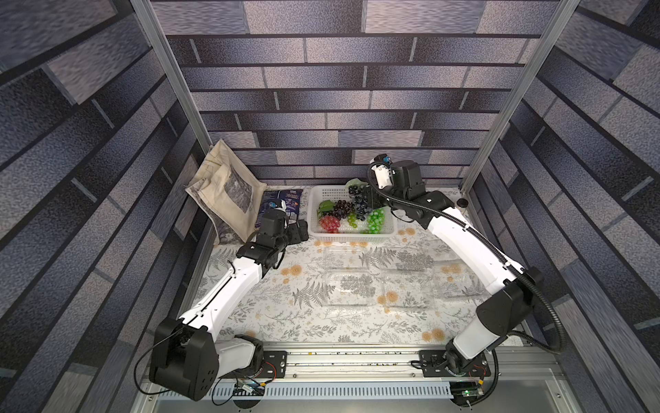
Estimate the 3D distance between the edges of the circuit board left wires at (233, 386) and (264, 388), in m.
0.090
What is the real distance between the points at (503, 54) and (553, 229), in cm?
58.9
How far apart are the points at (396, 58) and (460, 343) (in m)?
0.887
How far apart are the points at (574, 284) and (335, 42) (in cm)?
101.1
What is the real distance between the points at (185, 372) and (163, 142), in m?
0.704
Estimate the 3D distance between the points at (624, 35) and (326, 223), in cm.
95.4
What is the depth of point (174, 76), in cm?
83.6
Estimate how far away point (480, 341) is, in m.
0.568
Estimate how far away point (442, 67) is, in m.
0.864
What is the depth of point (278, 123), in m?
1.016
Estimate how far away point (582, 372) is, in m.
0.683
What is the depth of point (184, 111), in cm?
93.0
